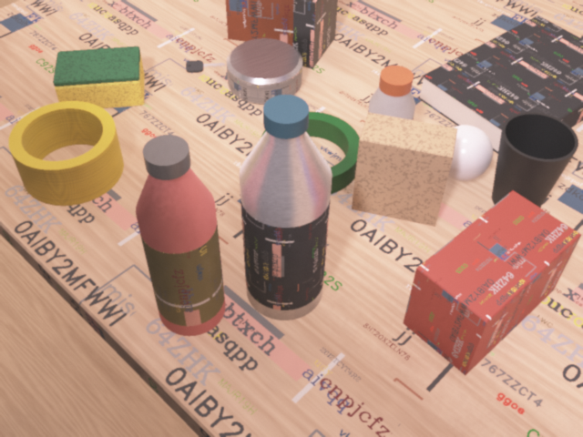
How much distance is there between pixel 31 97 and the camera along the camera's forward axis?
0.76m

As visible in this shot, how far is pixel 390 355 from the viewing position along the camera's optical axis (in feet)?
1.80

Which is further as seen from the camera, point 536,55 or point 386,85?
point 536,55

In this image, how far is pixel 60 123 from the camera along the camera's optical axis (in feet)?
2.25

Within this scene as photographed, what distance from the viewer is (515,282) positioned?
0.50m

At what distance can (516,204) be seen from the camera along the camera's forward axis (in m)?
0.56

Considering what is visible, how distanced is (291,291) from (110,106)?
1.114 feet

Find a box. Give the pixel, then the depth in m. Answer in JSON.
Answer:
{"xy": [403, 168], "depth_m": 0.599}

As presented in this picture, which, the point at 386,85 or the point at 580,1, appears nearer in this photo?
the point at 386,85

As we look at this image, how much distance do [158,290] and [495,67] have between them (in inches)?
18.18

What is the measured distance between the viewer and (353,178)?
0.68m

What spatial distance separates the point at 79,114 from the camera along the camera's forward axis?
0.68 meters

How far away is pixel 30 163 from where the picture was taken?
0.62m

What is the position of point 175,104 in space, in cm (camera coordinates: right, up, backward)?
(-12.9, 12.7, -75.8)

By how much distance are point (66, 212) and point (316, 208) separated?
286 millimetres

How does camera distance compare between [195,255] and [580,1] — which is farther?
[580,1]

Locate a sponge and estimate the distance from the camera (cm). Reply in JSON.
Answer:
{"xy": [101, 76], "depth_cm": 72.4}

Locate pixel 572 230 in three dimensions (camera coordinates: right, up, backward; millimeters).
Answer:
(222, -10, -539)

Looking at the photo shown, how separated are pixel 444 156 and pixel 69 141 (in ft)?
1.26
